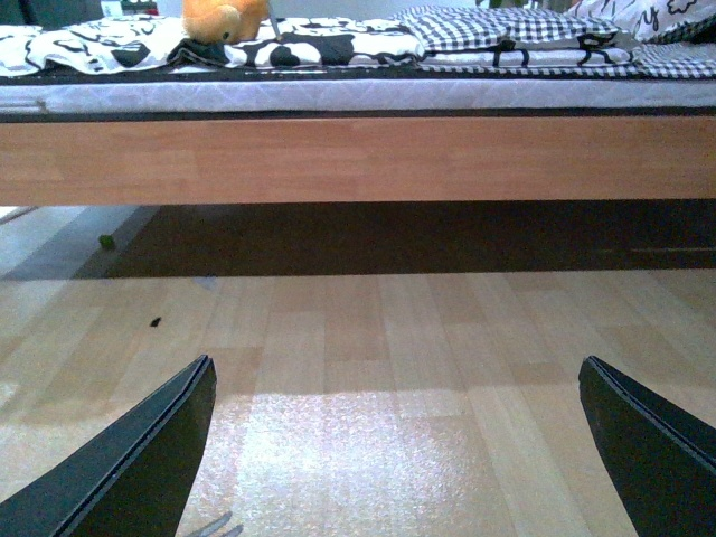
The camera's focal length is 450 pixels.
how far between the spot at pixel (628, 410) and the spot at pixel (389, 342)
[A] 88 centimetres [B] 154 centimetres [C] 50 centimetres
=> A
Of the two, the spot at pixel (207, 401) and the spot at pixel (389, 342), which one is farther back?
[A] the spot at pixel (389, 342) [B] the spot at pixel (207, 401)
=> A
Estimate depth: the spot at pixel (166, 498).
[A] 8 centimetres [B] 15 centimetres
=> A
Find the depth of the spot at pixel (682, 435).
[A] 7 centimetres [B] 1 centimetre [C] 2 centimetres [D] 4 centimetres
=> A
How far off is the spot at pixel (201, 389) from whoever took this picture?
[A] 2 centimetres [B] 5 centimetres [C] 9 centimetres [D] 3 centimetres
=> C
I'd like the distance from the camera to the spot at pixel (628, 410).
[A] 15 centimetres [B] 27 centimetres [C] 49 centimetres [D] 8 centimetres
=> D
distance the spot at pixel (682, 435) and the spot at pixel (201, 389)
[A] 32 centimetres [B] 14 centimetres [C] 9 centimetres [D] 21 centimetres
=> C
